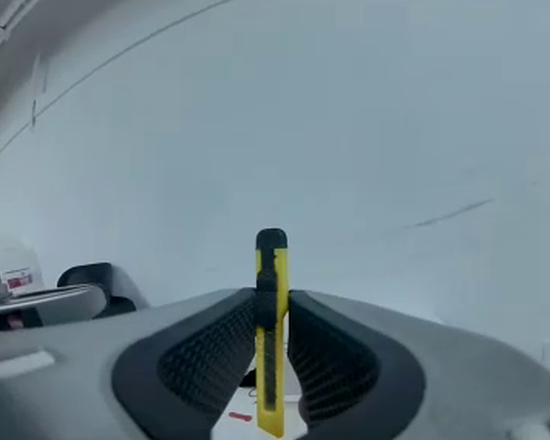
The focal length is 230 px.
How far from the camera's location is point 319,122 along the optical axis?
681 mm

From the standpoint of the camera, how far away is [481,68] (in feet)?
1.76

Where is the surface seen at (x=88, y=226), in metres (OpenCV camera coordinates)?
(-0.861, 0.060, 0.930)

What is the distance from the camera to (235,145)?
0.74m

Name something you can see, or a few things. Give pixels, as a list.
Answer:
- yellow utility knife (271, 270)

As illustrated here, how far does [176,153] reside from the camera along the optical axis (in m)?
0.79

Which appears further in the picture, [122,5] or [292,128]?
[122,5]

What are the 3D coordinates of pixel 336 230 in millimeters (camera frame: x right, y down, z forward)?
(185, 36, 705)

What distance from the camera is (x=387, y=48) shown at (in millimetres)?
603

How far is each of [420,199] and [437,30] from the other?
617mm

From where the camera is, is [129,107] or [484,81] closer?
[484,81]

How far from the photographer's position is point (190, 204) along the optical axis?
0.80 metres

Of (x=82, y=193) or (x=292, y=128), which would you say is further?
(x=82, y=193)

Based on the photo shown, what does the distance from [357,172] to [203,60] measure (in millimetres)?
701

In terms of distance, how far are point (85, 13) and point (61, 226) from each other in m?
1.34

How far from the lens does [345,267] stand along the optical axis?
2.324 feet

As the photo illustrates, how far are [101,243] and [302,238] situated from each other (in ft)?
2.89

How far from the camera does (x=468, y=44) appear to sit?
53.1 centimetres
